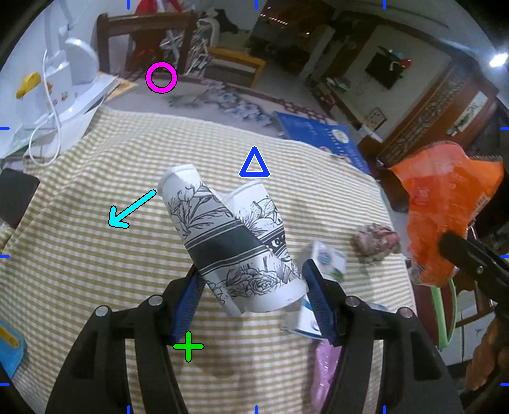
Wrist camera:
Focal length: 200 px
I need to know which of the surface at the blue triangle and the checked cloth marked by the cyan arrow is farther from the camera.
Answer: the surface at the blue triangle
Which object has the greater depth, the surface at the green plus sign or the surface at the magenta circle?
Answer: the surface at the magenta circle
